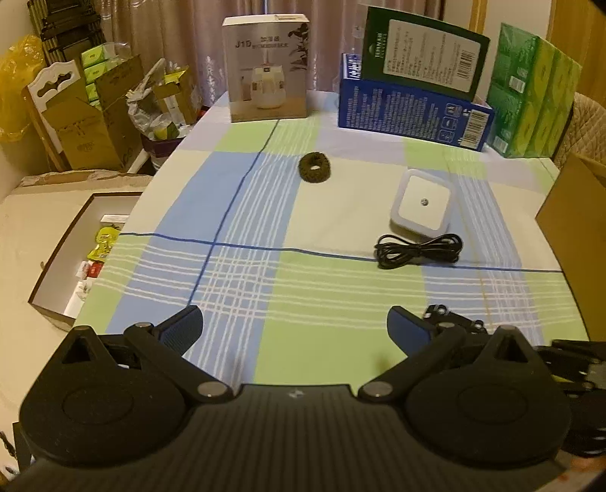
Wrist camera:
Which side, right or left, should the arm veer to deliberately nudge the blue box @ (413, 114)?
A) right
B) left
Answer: A)
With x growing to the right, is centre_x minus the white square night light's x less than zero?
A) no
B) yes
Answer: B)
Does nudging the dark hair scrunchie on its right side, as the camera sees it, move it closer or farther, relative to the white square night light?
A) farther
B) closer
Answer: A)
